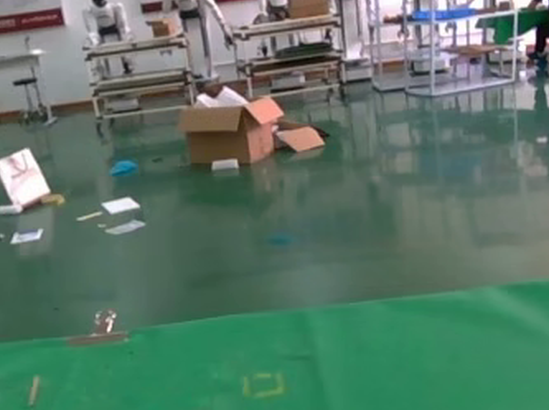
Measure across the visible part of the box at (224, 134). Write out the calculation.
Physical size ≈ 58.8 cm
Endpoints: (186, 140), (271, 128)
Apparent size = √((271 - 186)² + (140 - 128)²) = 86 px
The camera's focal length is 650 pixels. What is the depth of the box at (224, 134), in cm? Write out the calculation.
Depth = focal length × physical size / apparent size = 650 × 58.8 / 86 = 444.4 cm
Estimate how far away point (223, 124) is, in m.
4.303
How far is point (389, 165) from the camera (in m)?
4.365
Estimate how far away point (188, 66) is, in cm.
650.5
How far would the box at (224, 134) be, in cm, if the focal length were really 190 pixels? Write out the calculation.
Depth = focal length × physical size / apparent size = 190 × 58.8 / 86 = 129.9 cm
